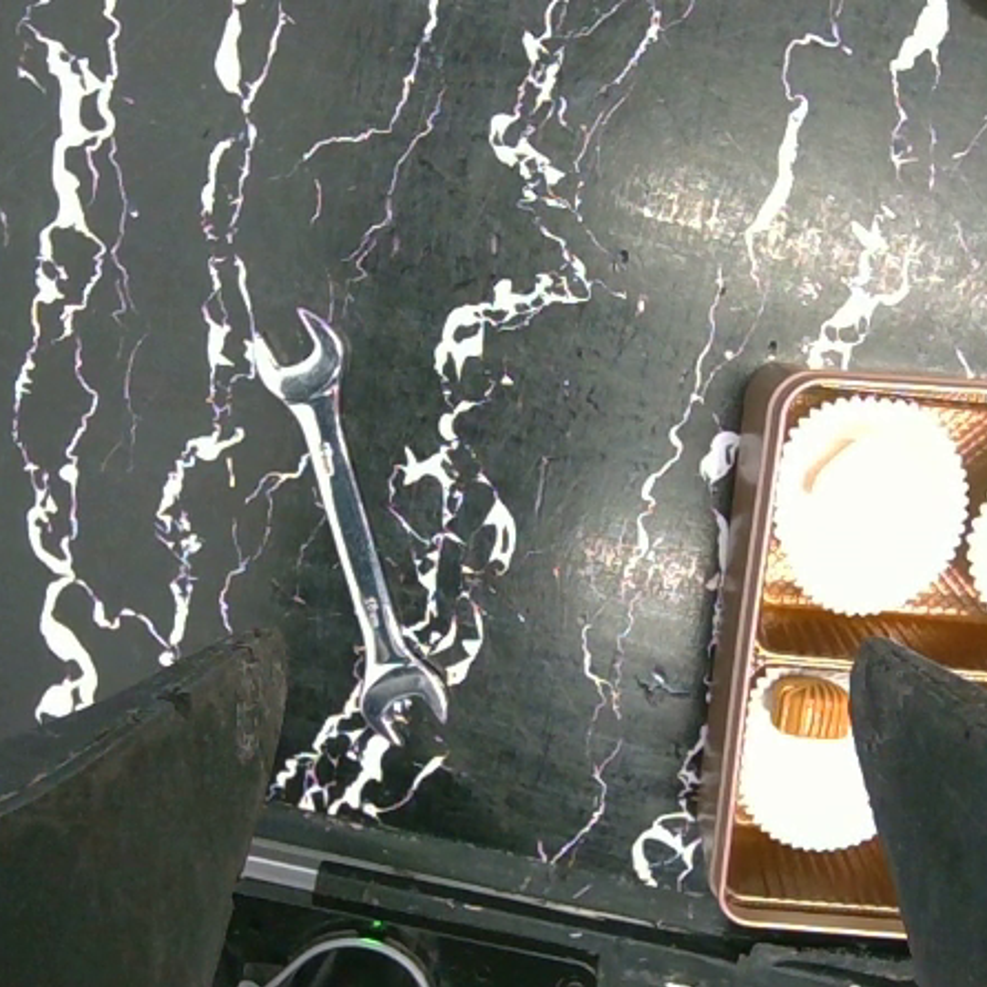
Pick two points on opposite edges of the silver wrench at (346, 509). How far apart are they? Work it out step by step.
Actual size ~ 14.2 cm
Edge pixels: (302, 362), (406, 705)
Size in the image = sqrt((406 - 302)**2 + (705 - 362)**2) = 358 px
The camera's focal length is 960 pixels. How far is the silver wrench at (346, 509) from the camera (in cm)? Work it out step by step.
Distance from the camera = focal length * actual size / size in the image = 960 * 14.2 / 358 = 38.1 cm
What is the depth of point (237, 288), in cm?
35.3
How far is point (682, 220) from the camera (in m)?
0.345
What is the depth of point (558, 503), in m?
0.370
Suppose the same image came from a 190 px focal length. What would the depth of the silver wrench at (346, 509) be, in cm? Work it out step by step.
Distance from the camera = focal length * actual size / size in the image = 190 * 14.2 / 358 = 7.5 cm
